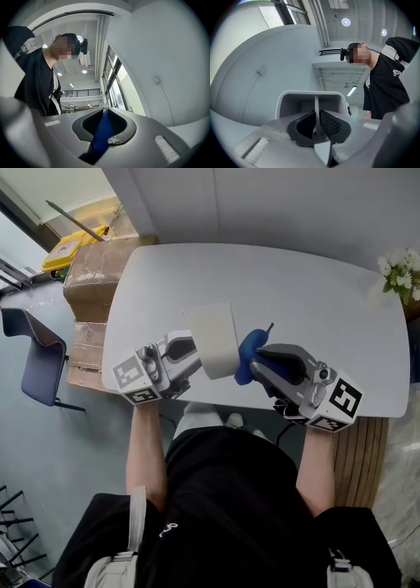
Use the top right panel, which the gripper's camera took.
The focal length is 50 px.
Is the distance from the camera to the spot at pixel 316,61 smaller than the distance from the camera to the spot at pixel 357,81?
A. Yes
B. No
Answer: A
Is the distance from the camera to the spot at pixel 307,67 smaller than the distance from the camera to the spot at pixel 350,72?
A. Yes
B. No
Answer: A
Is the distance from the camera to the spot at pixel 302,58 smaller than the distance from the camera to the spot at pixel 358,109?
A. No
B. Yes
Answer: B
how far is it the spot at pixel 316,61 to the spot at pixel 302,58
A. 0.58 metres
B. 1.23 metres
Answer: A
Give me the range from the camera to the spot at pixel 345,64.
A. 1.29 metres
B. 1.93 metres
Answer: A
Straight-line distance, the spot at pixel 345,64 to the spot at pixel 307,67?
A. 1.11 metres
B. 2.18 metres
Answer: A
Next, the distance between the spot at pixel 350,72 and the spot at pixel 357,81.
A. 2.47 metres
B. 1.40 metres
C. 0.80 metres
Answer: C
